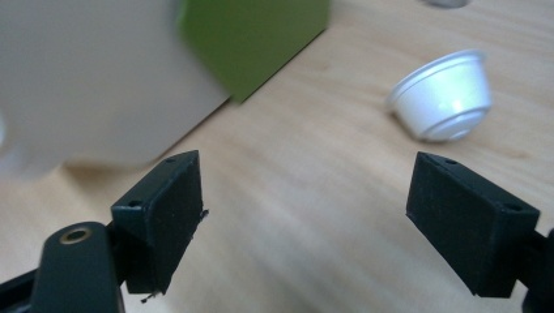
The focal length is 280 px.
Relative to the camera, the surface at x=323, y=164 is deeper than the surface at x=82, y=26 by 2.5 in.
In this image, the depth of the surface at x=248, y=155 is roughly 6.5 in.
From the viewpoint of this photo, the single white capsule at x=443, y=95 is 5.6 in away.
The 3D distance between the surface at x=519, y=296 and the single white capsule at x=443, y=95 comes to 3.6 in.
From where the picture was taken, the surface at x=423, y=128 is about 6.1 in away.
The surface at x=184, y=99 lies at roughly 6.1 in from the camera.
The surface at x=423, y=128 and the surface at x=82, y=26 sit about 6.3 in from each other.
